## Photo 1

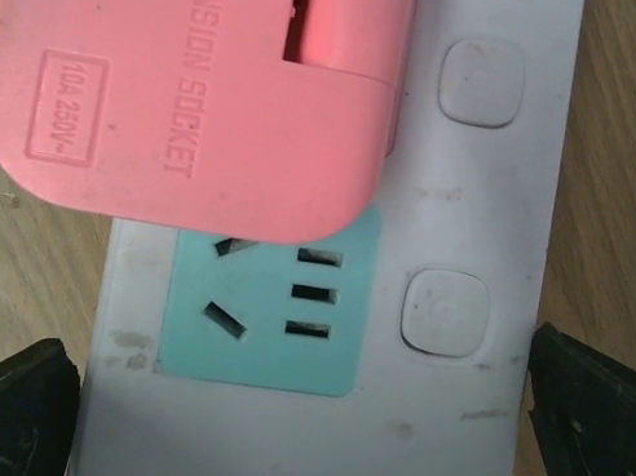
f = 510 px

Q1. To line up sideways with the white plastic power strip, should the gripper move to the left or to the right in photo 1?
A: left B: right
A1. B

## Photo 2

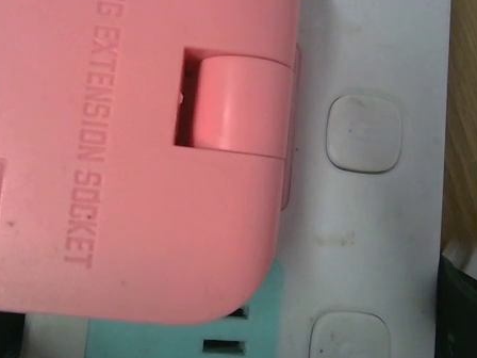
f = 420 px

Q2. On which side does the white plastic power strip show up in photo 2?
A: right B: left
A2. A

